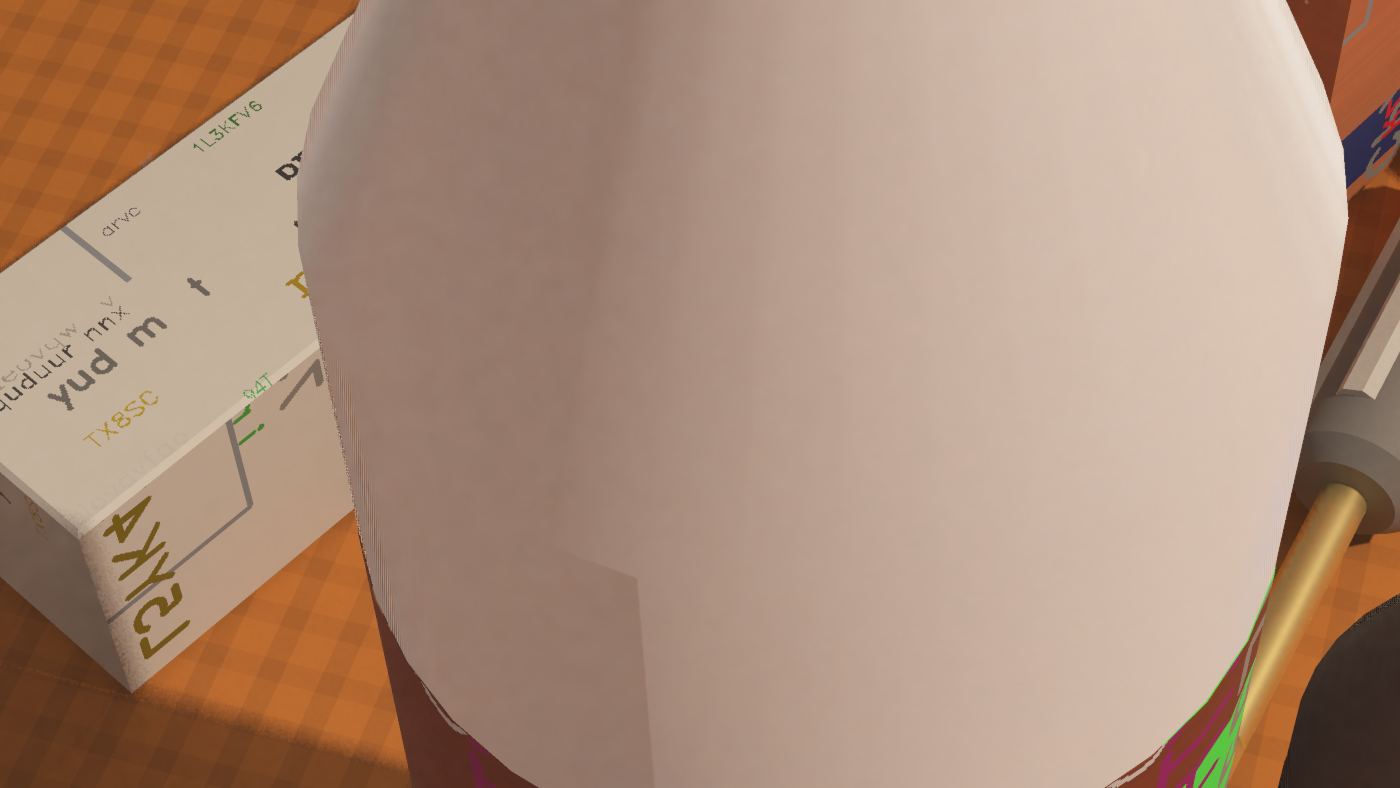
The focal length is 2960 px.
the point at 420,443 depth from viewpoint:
7.9in
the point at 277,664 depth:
16.2in
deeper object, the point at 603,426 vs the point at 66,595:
the point at 66,595
